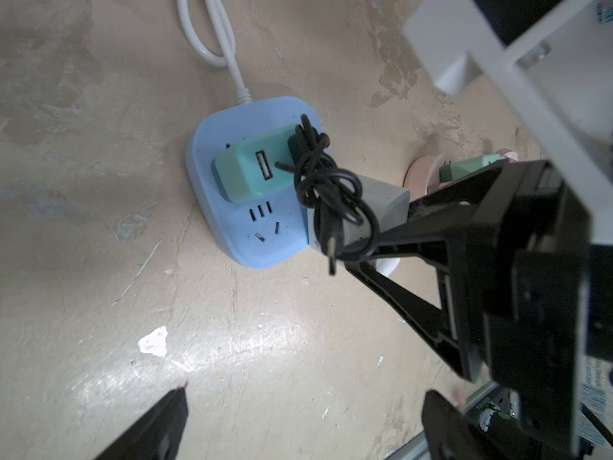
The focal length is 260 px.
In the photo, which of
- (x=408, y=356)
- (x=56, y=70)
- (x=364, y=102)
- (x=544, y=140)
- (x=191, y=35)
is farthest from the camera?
(x=408, y=356)

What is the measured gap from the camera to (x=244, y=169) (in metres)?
0.132

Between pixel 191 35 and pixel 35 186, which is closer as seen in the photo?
pixel 35 186

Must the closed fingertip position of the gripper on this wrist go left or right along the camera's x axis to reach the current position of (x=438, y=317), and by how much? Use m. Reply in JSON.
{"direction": "right", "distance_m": 0.064}

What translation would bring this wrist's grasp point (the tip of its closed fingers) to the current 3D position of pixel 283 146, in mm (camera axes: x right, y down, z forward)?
(-13, -90, 39)

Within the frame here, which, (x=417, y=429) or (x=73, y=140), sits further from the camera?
(x=417, y=429)

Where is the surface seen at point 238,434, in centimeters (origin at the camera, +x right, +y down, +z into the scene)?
(-5.3, 15.1, 20.7)

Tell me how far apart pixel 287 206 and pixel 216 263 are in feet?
0.202

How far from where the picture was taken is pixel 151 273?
0.522ft

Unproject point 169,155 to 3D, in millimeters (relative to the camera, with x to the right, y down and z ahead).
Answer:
(-83, -43, 156)

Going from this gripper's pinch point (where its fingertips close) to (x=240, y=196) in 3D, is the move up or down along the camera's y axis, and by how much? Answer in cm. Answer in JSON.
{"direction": "up", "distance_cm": 6.6}

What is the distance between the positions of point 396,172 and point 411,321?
0.594ft

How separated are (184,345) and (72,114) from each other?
14.1 centimetres

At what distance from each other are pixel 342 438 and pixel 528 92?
0.318 m

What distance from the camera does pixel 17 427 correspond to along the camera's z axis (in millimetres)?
136

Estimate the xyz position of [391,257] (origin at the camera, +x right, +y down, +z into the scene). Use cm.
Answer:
(4.2, 1.2, 12.9)

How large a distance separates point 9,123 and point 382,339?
326 mm

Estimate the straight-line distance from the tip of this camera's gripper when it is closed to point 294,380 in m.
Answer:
0.155

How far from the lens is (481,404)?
40.8cm

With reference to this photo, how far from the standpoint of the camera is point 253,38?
0.573 ft

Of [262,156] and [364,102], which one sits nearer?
[262,156]

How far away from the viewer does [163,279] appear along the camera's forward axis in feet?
0.535

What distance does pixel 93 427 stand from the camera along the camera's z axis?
15.3 cm

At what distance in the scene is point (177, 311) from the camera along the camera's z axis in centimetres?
17.0

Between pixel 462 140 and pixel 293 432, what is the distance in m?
0.378

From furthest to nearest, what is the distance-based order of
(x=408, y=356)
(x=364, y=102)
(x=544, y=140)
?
(x=408, y=356)
(x=364, y=102)
(x=544, y=140)

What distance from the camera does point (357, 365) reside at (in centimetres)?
27.3
